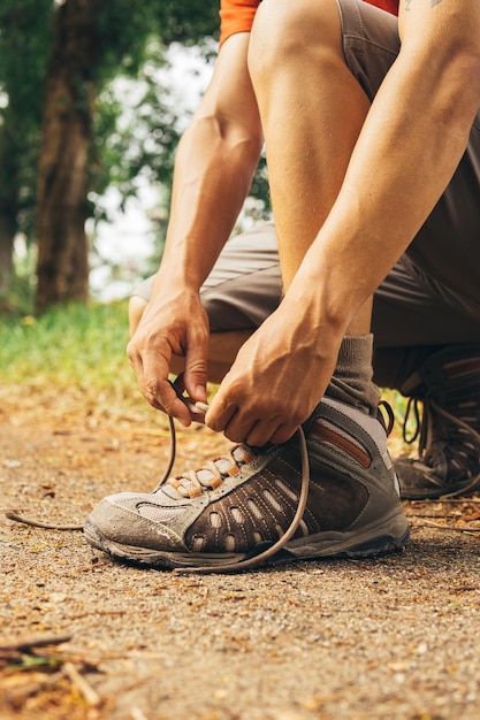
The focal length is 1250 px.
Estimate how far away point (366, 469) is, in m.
1.216
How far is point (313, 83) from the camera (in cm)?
120.6
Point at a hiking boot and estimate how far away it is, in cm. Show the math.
Location: (266, 504)
Edges: (86, 538), (395, 476)
Apparent size = sqrt((395 - 86)**2 + (538 - 476)**2) = 315 px
Actual size ~ 30.0 cm
Distance = focal length * actual size / apparent size = 1250 * 30.0 / 315 = 119.0 cm
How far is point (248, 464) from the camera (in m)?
1.202
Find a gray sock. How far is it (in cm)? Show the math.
Location: (355, 374)
Edges: (355, 335), (358, 408)
Apparent size = sqrt((358 - 355)**2 + (408 - 335)**2) = 73 px
Actual size ~ 7.2 cm
Distance = focal length * actual size / apparent size = 1250 * 7.2 / 73 = 123.3 cm
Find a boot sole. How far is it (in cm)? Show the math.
Location: (291, 552)
Edges: (93, 545), (406, 541)
Apparent size = sqrt((406 - 93)**2 + (545 - 541)**2) = 313 px
Actual size ~ 30.1 cm
Distance = focal length * actual size / apparent size = 1250 * 30.1 / 313 = 120.2 cm
